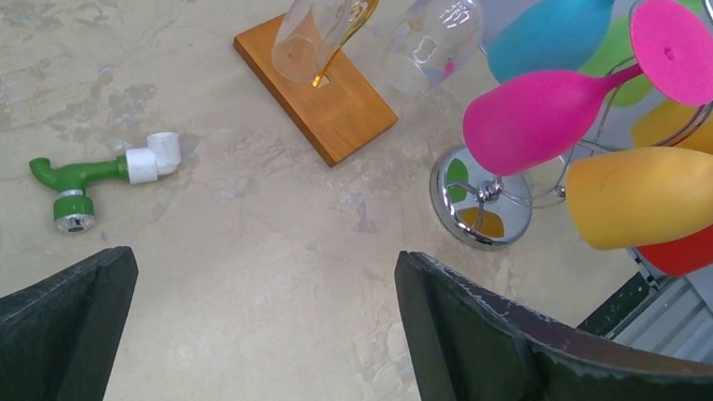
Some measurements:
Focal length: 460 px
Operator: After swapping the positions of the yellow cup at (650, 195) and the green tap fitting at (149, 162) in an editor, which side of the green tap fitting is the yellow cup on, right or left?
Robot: left
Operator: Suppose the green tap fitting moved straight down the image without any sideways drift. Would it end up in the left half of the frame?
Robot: yes
